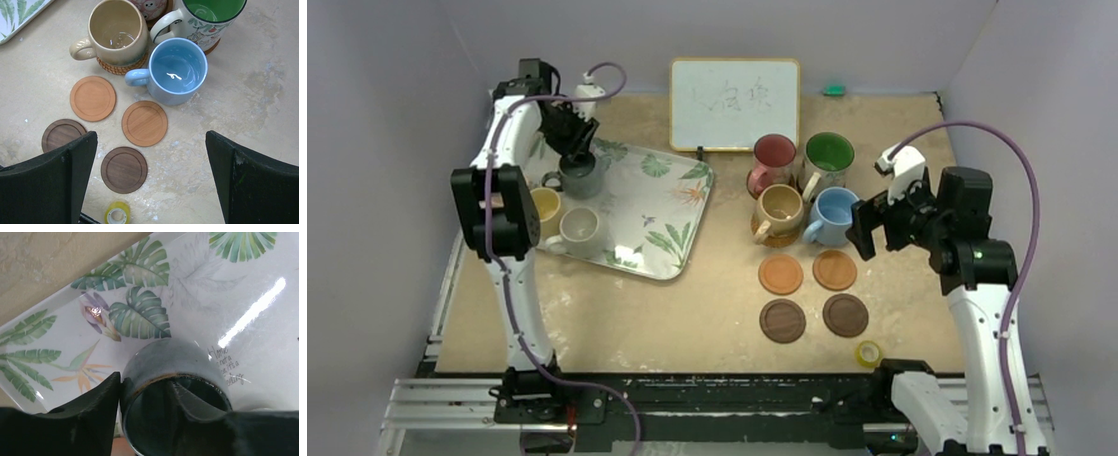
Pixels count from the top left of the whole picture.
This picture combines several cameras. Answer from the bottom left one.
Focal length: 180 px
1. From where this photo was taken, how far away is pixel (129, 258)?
0.169m.
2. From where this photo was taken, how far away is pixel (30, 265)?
0.181m.
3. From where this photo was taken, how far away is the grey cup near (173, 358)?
0.142m.
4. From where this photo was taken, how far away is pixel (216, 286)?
0.185m.
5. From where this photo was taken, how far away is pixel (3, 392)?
0.224m.
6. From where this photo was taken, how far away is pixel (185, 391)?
0.100m.
